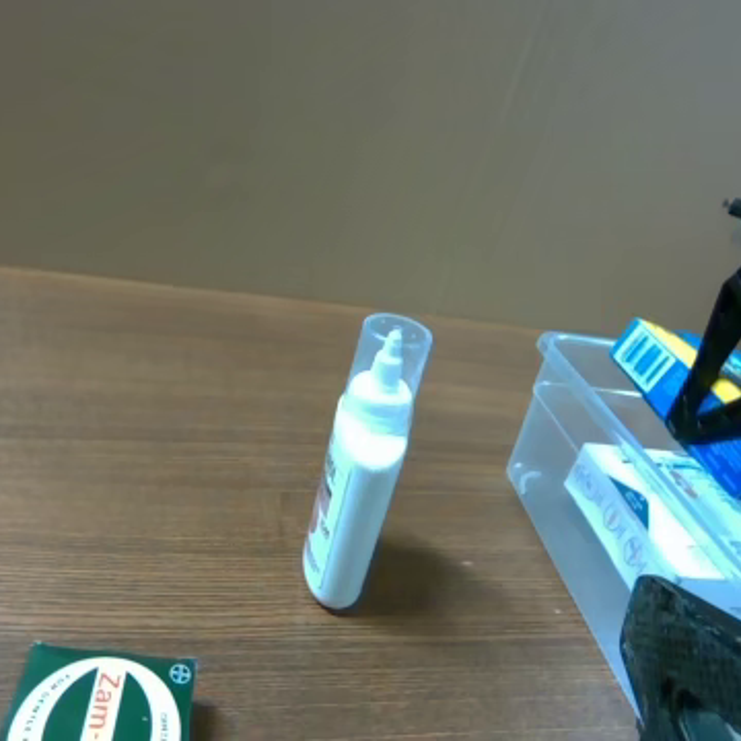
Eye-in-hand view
Q: With respect to the picture, does the white bottle head down or up to reach the green pack?
A: Down
Q: Please say whether the white bottle is too wide for gripper fingers that open to 0.5 inches. (yes/no)
A: Yes
Q: For horizontal centring in the photo, must the green pack travel left or right?
A: Right
Q: Going by the image alone, is the white bottle on the right or the left of the green pack?
A: Right
